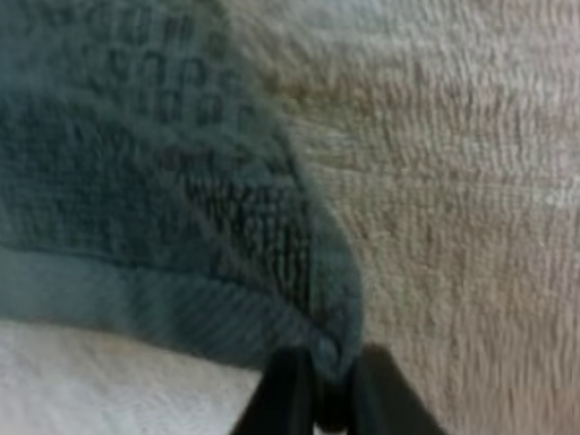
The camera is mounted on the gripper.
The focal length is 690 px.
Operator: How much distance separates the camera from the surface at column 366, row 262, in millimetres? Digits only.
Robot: 175
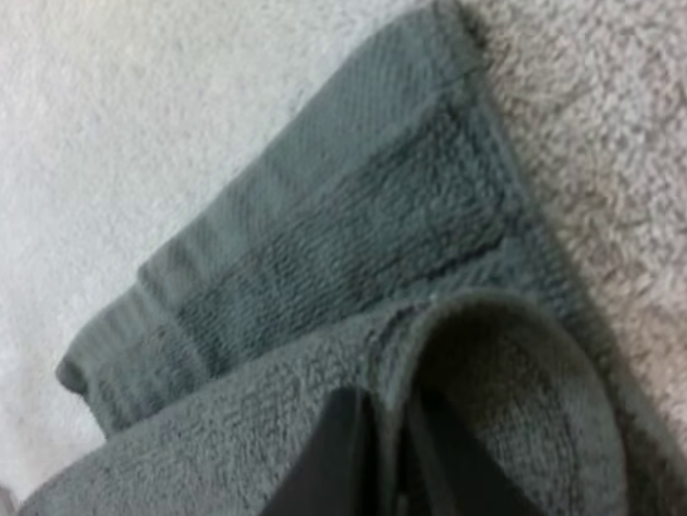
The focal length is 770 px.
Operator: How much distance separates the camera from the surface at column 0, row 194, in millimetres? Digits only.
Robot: 361
